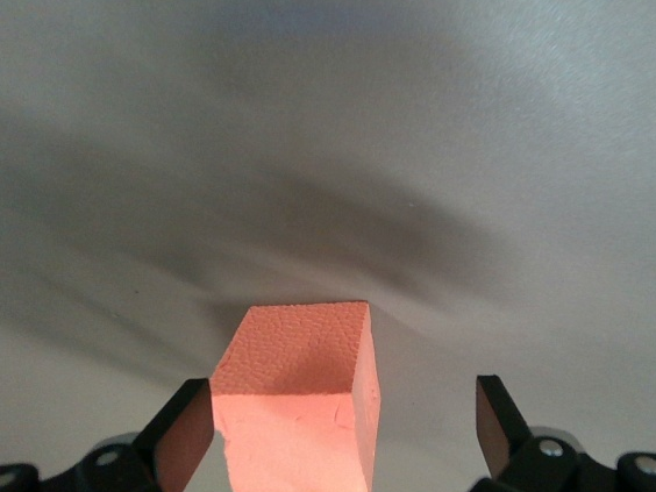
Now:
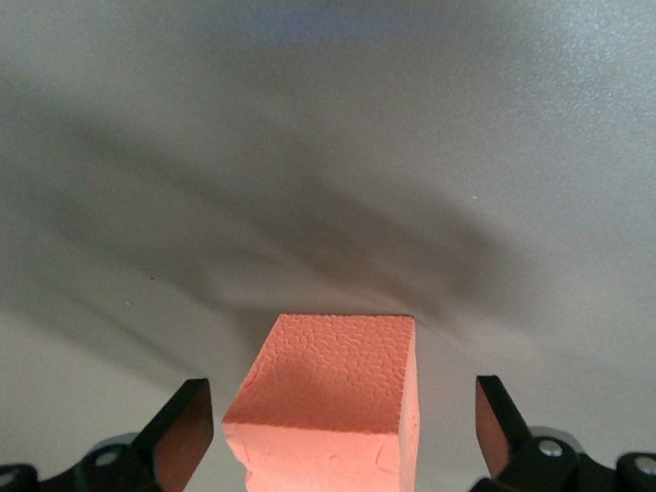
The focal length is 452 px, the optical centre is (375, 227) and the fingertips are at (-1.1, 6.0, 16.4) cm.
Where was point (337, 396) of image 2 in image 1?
[301, 368]
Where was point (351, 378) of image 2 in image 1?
[313, 353]
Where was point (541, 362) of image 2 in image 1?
[505, 338]
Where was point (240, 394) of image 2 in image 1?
[216, 373]
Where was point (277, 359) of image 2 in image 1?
[248, 343]
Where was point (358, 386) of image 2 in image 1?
[319, 359]
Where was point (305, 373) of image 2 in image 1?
[273, 352]
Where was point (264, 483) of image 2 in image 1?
[240, 449]
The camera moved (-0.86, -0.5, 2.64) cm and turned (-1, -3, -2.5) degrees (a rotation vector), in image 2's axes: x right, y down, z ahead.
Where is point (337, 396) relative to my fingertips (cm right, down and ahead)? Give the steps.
Match in image 1: (301, 368)
Lens distortion: small
Corrected for the turn = (301, 368) rotated by (1, 3, 2.5) degrees = (320, 356)
Parallax in y = 356 - 396 = -40 px
Pixels from centre = 356 - 227 = 129 px
Depth = (focal length * move down - pixels from centre * move ahead) / parallax = (452 * (-0.5) - 129 * 2.64) / (-40) = (-226 - 340.56) / (-40) = -566.56 / (-40) = 14.2 cm
Right of the camera = (x - centre x) * depth / focal length = (337 - 375) * 14.2 / 452 = -1.2 cm
Down from the camera = (y - centre y) * depth / focal length = (396 - 227) * 14.2 / 452 = 5.3 cm
Offset = (right, down, depth) - fingertips = (-1.2, 5.3, 14.2) - (-1.1, 6.0, 16.4) = (-0.1, -0.7, -2.2) cm
Is that point where the fingertips would close? yes
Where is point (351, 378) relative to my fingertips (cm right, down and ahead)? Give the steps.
Match in image 1: (313, 353)
Lens distortion: small
Corrected for the turn = (313, 353) rotated by (1, 3, 2.5) degrees = (332, 342)
Parallax in y = 342 - 378 = -36 px
Pixels from centre = 342 - 227 = 115 px
Depth = (focal length * move down - pixels from centre * move ahead) / parallax = (452 * (-0.5) - 115 * 2.64) / (-36) = (-226 - 303.6) / (-36) = -529.6 / (-36) = 14.7 cm
Right of the camera = (x - centre x) * depth / focal length = (351 - 375) * 14.7 / 452 = -0.8 cm
Down from the camera = (y - centre y) * depth / focal length = (378 - 227) * 14.7 / 452 = 4.9 cm
Offset = (right, down, depth) - fingertips = (-0.8, 4.9, 14.7) - (-1.1, 6.0, 16.4) = (0.3, -1.1, -1.7) cm
Is that point where the fingertips would close? maybe
